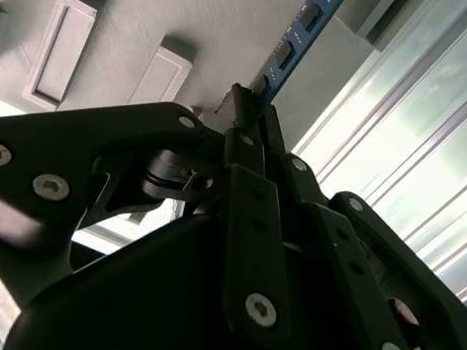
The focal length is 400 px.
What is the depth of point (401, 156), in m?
0.230
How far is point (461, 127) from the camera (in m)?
0.220
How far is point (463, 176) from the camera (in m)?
0.237
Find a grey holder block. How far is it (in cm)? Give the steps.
Location: (76, 9)
Opposite edges: (43, 40), (81, 55)
Apparent size = √((81 − 43)² + (55 − 40)²) = 41 px
Physical size ≈ 1.7 cm
Depth = focal length × physical size ÷ apparent size = 400 × 1.7 ÷ 41 = 16.6 cm
